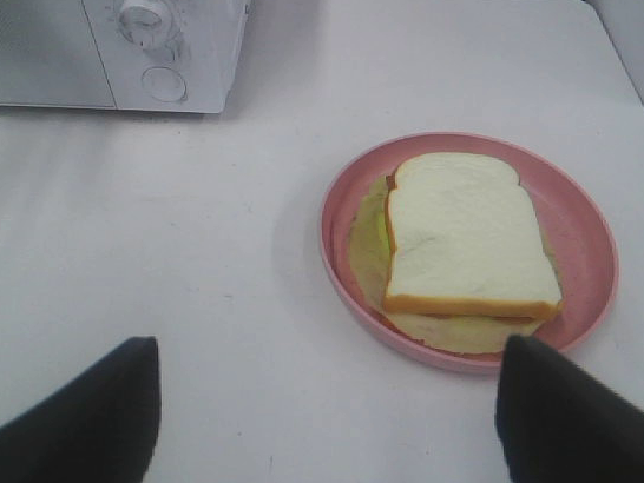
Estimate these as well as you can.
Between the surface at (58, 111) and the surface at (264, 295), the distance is 0.279m.
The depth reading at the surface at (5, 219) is 0.462m.
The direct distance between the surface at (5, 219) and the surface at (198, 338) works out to 0.190m.
